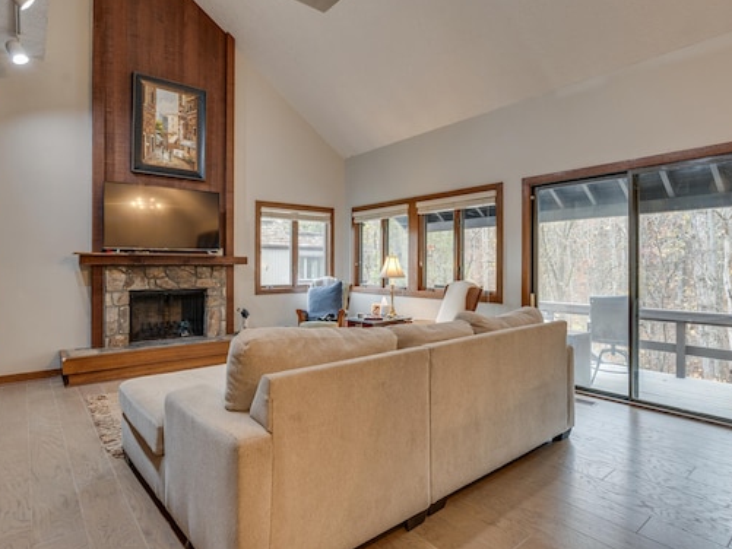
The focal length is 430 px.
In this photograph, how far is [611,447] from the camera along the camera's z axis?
9.38 feet

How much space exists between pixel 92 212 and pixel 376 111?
11.7 feet

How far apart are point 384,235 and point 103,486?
4.68 meters

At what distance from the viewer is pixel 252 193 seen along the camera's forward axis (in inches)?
233

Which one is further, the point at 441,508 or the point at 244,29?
the point at 244,29

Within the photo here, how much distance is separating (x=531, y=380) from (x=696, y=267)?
6.37ft

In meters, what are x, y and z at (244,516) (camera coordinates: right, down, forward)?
(-0.38, 0.76, 1.36)

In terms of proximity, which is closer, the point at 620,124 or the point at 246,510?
the point at 246,510

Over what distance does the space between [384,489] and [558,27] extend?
3.77m

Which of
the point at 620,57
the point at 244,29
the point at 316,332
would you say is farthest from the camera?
the point at 244,29

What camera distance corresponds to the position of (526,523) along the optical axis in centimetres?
199

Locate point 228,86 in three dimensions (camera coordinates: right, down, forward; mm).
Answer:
(-1827, -2491, 5647)

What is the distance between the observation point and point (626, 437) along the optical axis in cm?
304

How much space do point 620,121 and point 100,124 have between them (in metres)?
5.22

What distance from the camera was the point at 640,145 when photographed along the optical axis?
3617 millimetres

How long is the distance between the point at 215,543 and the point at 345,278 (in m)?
5.42

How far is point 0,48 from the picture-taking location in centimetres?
388

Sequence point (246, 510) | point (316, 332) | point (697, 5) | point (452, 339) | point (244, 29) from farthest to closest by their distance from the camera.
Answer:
point (244, 29) → point (697, 5) → point (452, 339) → point (316, 332) → point (246, 510)

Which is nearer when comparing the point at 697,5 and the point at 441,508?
the point at 441,508

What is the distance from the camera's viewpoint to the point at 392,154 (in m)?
5.97

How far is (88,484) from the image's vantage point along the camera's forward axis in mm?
2261

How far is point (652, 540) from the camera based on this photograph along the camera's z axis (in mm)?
1882

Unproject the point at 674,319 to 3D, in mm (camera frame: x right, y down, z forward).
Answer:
(2496, 360, 3567)
